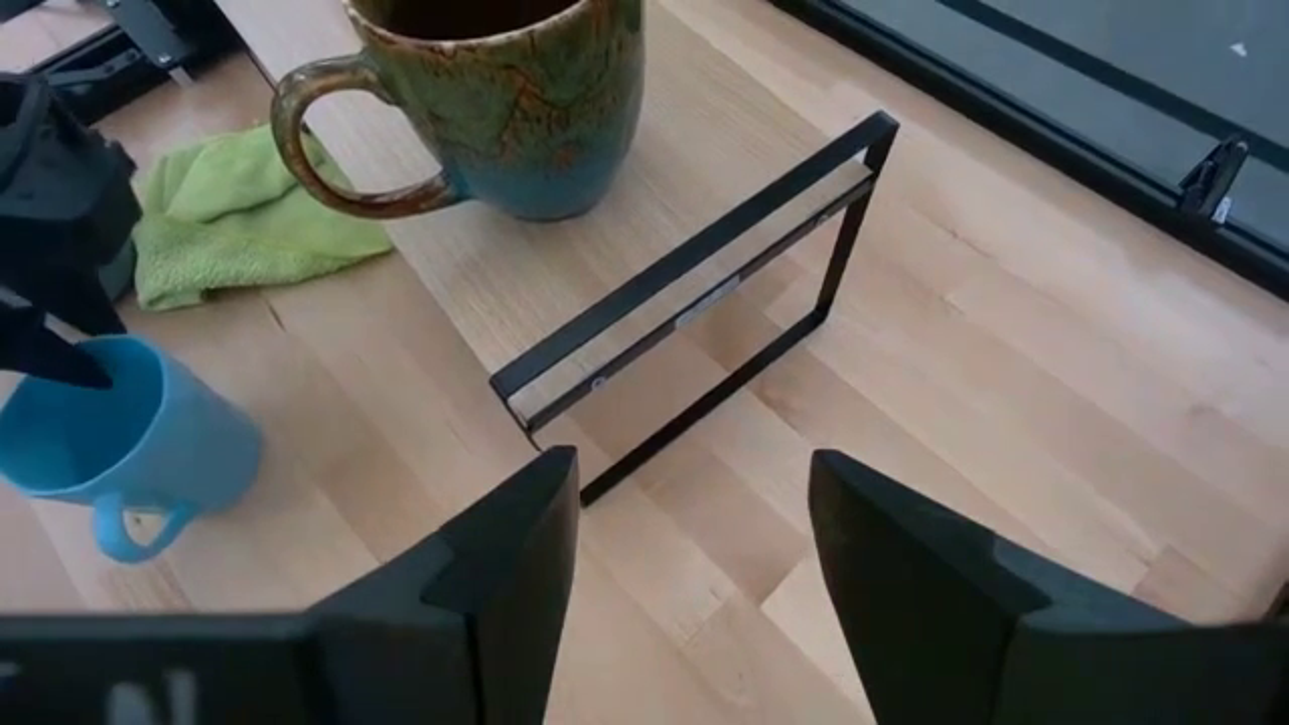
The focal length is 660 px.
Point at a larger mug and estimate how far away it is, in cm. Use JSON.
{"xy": [512, 73], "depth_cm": 20.2}
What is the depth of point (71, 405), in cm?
36.1
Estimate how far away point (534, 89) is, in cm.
20.9
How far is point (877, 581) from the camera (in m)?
0.08
